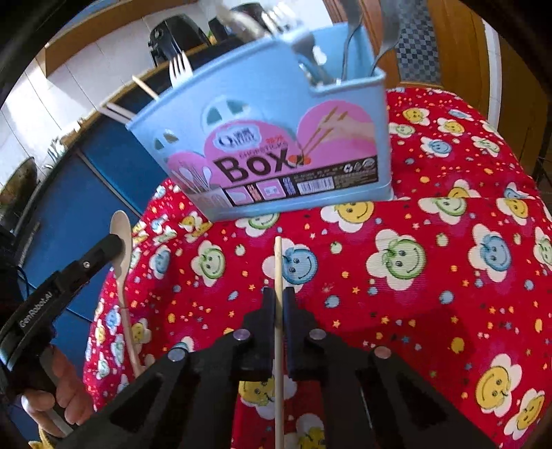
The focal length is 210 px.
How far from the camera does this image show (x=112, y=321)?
195mm

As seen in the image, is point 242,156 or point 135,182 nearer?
point 242,156

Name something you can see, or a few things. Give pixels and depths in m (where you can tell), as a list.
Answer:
- thin wooden chopstick [277, 262]: 0.136 m
- metal cutlery [352, 24]

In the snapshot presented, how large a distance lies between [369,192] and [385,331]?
0.10 m

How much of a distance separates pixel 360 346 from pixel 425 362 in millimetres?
42

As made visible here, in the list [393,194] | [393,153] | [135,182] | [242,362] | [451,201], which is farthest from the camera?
[135,182]

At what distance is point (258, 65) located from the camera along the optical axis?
3.20 inches

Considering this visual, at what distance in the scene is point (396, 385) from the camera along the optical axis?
0.156ft

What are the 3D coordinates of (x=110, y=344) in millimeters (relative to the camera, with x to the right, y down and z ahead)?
(-206, 129, 177)

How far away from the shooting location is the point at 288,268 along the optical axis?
0.493 feet

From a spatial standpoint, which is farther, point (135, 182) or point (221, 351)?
point (135, 182)

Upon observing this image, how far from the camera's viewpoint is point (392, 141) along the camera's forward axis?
195 mm

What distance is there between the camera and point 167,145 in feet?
0.44

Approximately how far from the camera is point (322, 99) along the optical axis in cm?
9.5

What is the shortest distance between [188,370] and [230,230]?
0.434 feet

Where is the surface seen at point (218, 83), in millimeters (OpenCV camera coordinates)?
(-32, -87, 91)

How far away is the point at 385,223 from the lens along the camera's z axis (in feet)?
0.43

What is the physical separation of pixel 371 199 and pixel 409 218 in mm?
38
